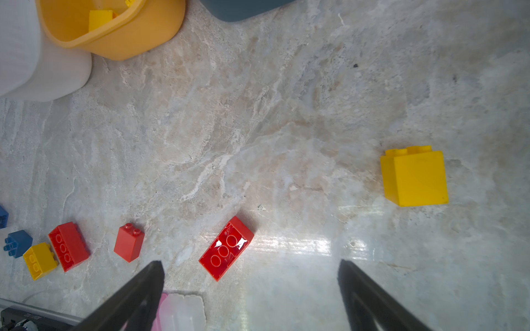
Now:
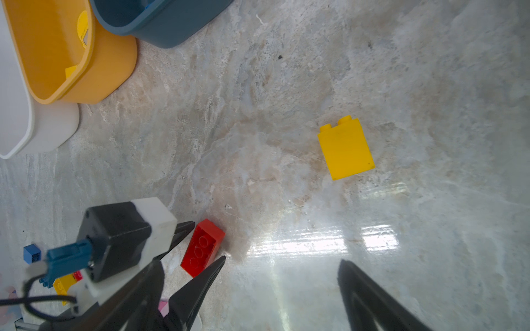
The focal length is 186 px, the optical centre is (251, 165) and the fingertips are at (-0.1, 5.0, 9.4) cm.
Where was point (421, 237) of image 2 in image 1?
[461, 273]
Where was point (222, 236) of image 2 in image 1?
[251, 238]
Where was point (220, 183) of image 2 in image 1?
[258, 182]
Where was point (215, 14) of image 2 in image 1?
[291, 0]
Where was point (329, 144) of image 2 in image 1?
[404, 171]
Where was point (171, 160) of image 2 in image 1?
[203, 146]
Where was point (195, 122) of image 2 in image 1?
[241, 111]
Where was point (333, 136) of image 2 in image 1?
[410, 164]
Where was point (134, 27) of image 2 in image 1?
out of view
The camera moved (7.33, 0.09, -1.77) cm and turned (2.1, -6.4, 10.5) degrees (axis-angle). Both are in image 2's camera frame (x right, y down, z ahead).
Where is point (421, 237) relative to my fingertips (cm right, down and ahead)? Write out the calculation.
In image 1: (461, 273)
Lens distortion: small
Corrected for the turn = (461, 273) rotated by (-2.1, 6.4, -10.5) degrees = (542, 251)
Shift in x = 542 - 421 = 121 px
Pixels from centre = 542 - 251 = 291 px
Depth = (focal length * move right - pixels from centre * move ahead) / shift = (186 * 7.33 - 291 * (-1.77)) / 121 = (1363.38 - (-515.07)) / 121 = 1878.45 / 121 = 15.5 cm
Right of the camera ≈ 14.3 cm
Down from the camera ≈ 5.6 cm
From the fingertips = (right, down, depth) - fingertips = (14.3, 5.6, 15.5) - (-0.1, 5.0, 9.4) = (14.4, 0.6, 6.1) cm
Would the fingertips close on that exact spot? no
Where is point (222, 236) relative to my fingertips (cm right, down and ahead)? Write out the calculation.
In image 1: (251, 238)
Lens distortion: small
Corrected for the turn = (251, 238) rotated by (-2.1, 6.4, -10.5) degrees = (286, 244)
Shift in x = 286 - 222 = 64 px
Pixels from centre = 286 - 251 = 35 px
Depth = (focal length * move right - pixels from centre * move ahead) / shift = (186 * 7.33 - 35 * (-1.77)) / 64 = (1363.38 - (-61.95)) / 64 = 1425.33 / 64 = 22.3 cm
Right of the camera ≈ -3.5 cm
Down from the camera ≈ 8.0 cm
From the fingertips = (right, down, depth) - fingertips = (-3.5, 8.0, 22.3) - (-0.1, 5.0, 9.4) = (-3.4, 3.0, 12.9) cm
Would the fingertips close on that exact spot? no
